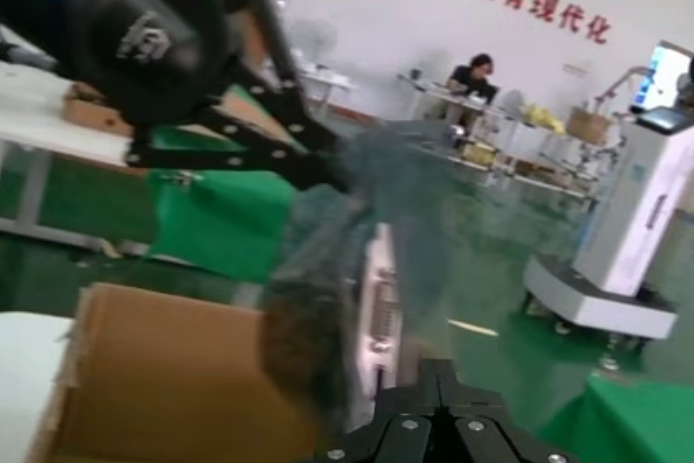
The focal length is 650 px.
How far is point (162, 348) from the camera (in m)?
0.547
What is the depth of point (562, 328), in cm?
320.1
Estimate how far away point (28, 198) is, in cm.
225.5
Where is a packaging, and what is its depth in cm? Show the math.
Position in the image: (587, 127)
Opposite edges: (567, 121), (607, 132)
Size in pixels = √((607 − 567)² + (132 − 121)²) = 41 px
Physical size ≈ 39.3 cm
Distance = focal length × physical size / size in pixels = 650 × 39.3 / 41 = 623.0 cm
